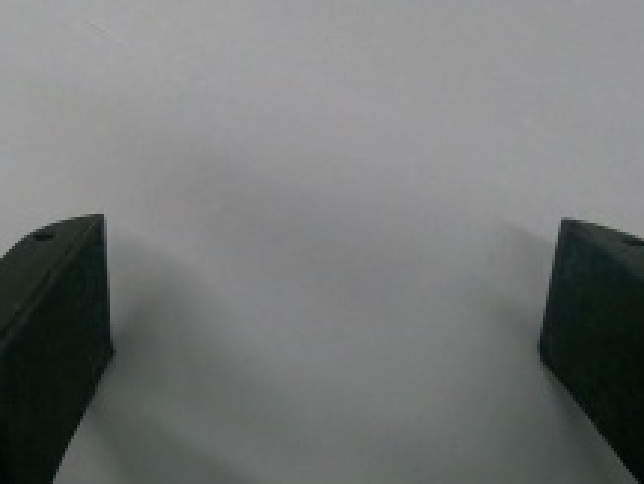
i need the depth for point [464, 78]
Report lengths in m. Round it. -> The camera is 0.13m from point [464, 78].
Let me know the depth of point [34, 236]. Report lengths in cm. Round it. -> Roughly 8cm.
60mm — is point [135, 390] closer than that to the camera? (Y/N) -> N.
